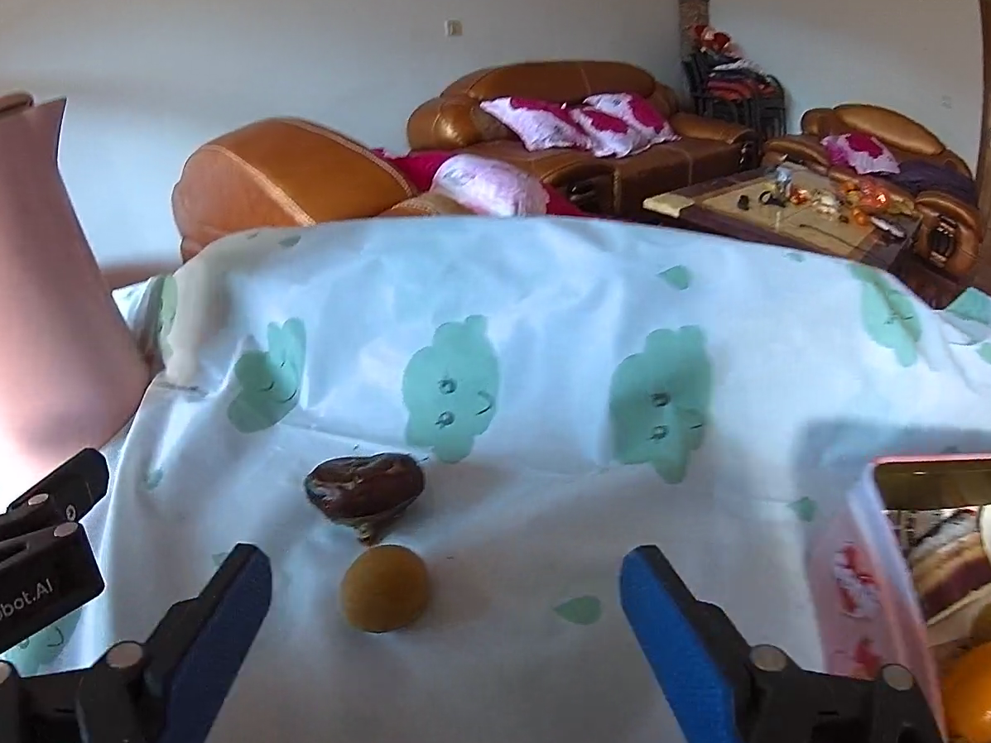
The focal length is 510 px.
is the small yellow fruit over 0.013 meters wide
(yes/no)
Yes.

